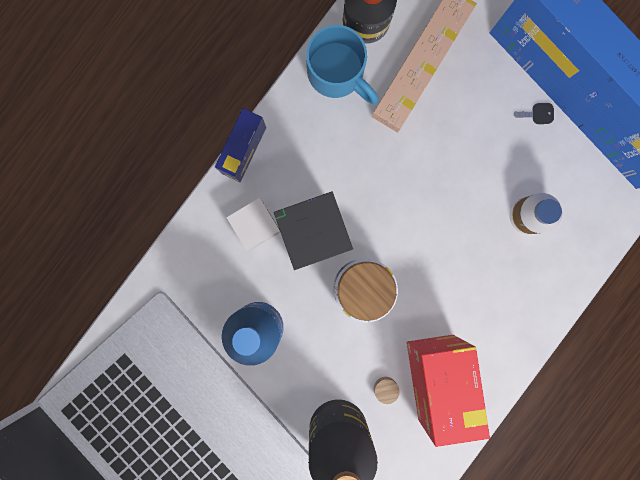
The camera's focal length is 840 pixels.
please estimate depth for the bottle at (x=252, y=333)
A) 23.8 centimetres
B) 46.4 centimetres
C) 90.6 centimetres
D) 176.7 centimetres
C
please estimate depth for the box at (x=241, y=145)
A) 102.3 centimetres
B) 10.3 centimetres
C) 22.1 centimetres
D) 47.6 centimetres
A
please estimate depth for the spot at pixel (x=577, y=85)
A) 399.7 centimetres
B) 50.8 centimetres
C) 101.0 centimetres
D) 200.9 centimetres
C
please estimate depth for the spot at pixel (x=150, y=220)
A) 102.4 centimetres
B) 184.9 centimetres
C) 333.9 centimetres
B
please estimate depth for the spot at pixel (x=92, y=253)
A) 507.8 centimetres
B) 306.2 centimetres
C) 842.2 centimetres
D) 184.6 centimetres
D
